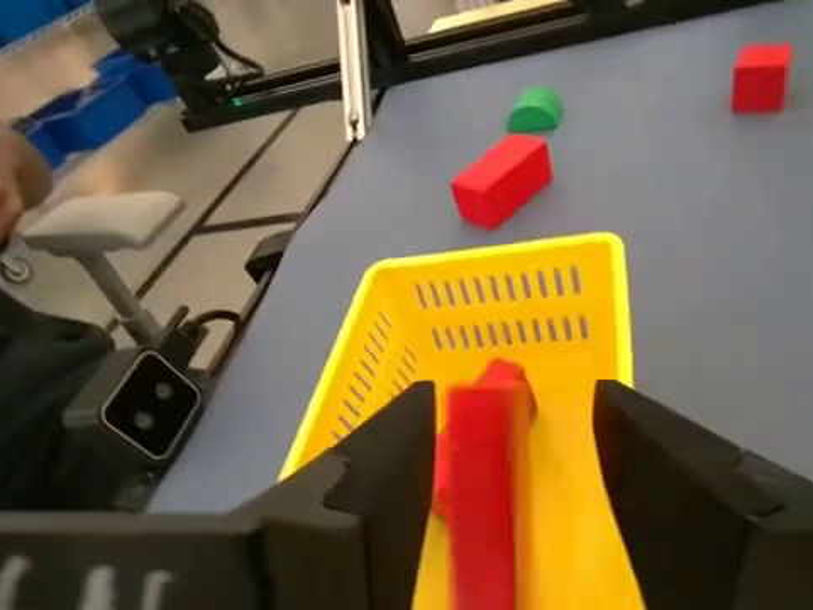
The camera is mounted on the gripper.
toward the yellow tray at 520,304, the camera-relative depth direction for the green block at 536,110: closer
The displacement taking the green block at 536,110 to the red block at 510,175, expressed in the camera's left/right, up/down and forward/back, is 25 mm to the left, 64 mm down and 70 mm back.
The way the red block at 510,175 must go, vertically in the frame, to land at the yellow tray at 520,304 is down.
